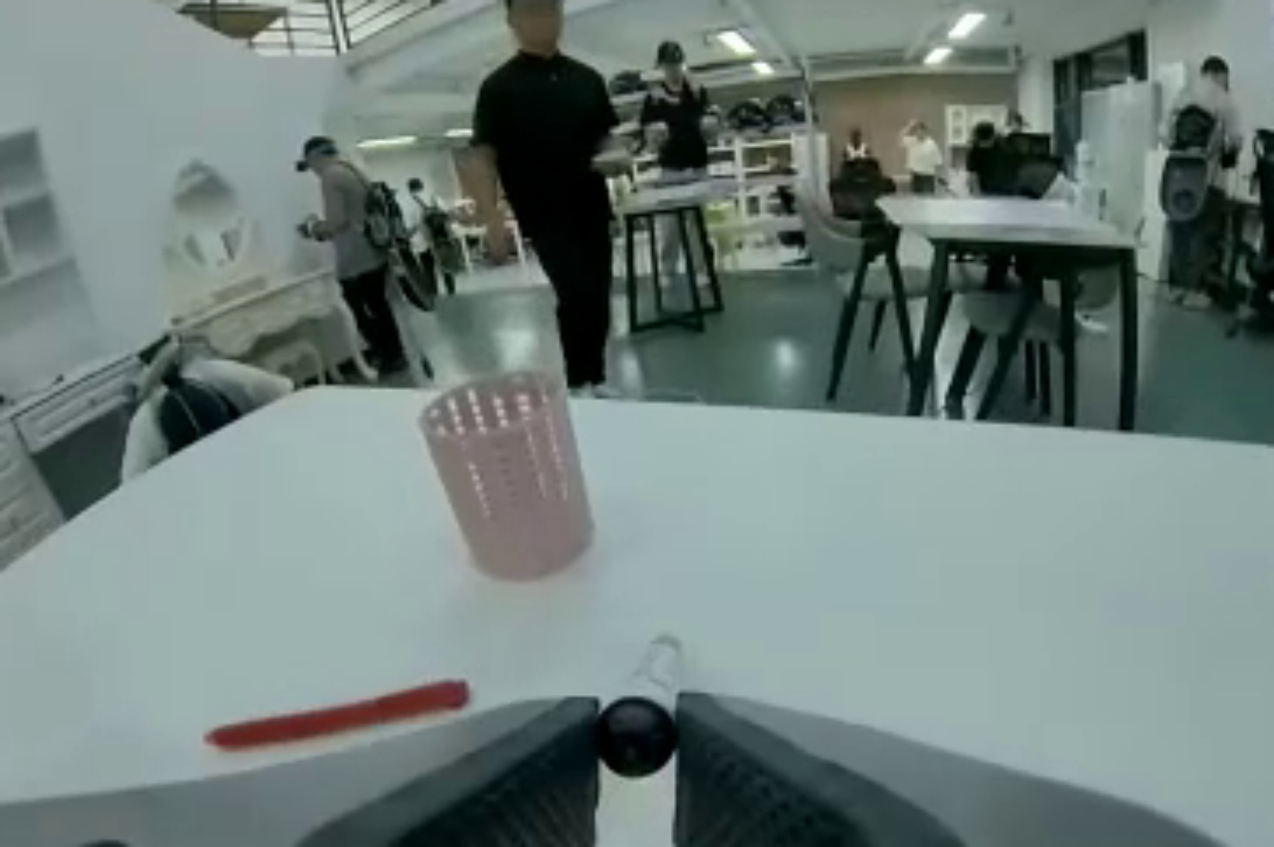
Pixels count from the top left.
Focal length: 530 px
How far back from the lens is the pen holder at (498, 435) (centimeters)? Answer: Looks like 27.4 cm.
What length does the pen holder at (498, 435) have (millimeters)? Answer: Around 123 mm long.
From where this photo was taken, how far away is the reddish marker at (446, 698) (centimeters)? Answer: Around 22.7 cm.
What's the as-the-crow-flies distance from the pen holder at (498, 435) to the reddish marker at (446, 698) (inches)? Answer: Just about 5.3 in.
